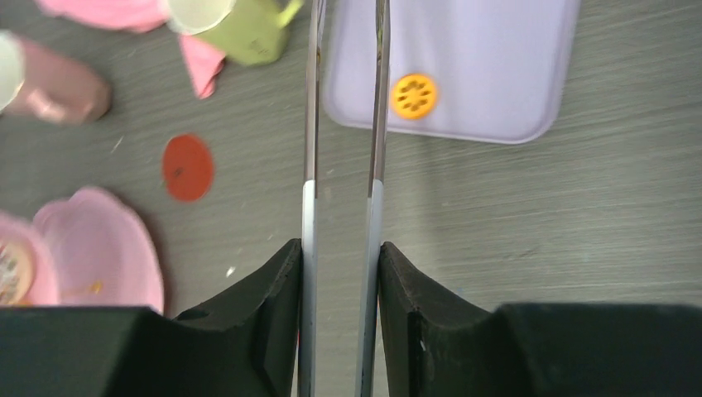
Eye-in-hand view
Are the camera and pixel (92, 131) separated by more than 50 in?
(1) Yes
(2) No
(2)
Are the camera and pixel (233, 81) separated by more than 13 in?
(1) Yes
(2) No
(1)
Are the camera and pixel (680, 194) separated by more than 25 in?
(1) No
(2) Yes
(1)
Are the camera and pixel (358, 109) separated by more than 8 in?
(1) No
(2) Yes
(2)
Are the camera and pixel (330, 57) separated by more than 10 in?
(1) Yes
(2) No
(1)
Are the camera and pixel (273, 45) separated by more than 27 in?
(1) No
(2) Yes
(1)
